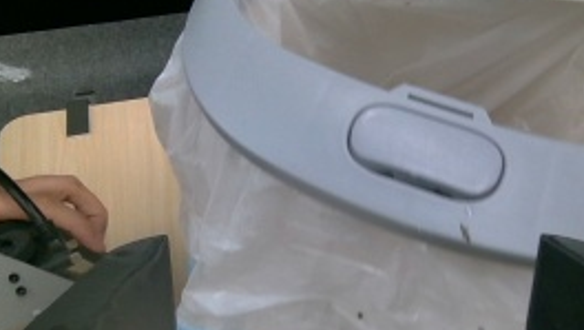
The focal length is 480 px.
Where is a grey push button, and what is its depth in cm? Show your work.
Position in the image: (439, 156)
Edge pixels: (353, 130), (501, 175)
Apparent size = √((501 - 353)² + (175 - 130)²) = 155 px
Actual size ≈ 4.0 cm
Distance from the camera = focal length × actual size / apparent size = 480 × 4.0 / 155 = 12.4 cm
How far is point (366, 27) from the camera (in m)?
0.27
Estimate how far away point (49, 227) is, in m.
0.27
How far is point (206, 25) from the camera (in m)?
0.15
